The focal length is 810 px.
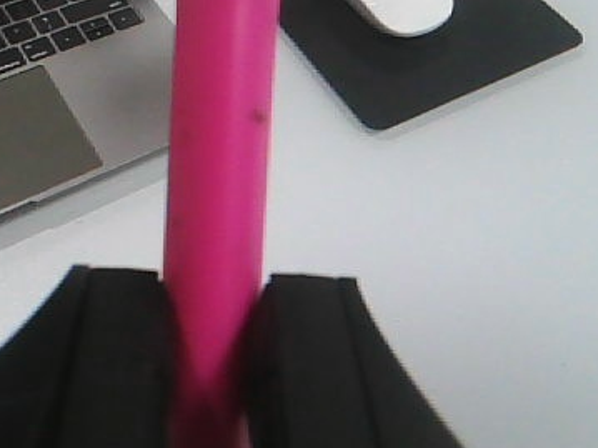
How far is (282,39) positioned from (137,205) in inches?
5.97

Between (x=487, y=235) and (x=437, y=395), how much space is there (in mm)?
94

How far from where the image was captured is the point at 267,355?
0.102 metres

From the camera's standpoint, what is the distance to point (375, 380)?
94 mm

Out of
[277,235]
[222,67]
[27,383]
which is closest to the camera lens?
[27,383]

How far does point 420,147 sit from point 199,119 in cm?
36.7

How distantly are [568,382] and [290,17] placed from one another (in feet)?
0.866

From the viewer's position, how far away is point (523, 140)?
476mm

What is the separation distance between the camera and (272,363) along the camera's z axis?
9.8 cm

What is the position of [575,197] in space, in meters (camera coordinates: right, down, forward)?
(0.147, -0.015, 0.458)

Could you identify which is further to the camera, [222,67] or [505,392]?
[505,392]

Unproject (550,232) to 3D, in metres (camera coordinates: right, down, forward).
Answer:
(0.129, 0.003, 0.444)

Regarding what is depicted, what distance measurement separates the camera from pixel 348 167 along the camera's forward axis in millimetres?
454

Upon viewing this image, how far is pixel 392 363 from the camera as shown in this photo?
0.098 meters

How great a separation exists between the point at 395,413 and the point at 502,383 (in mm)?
320

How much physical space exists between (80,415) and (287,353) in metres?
0.025

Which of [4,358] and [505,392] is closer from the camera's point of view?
[4,358]

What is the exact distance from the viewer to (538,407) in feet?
1.280

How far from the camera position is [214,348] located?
0.113 meters

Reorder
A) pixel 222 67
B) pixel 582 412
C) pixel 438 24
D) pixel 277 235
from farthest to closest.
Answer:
pixel 438 24 > pixel 277 235 > pixel 582 412 > pixel 222 67

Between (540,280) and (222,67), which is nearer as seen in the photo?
(222,67)

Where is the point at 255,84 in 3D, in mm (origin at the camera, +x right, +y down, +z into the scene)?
(-6, -19, 111)

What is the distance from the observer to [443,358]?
398 millimetres
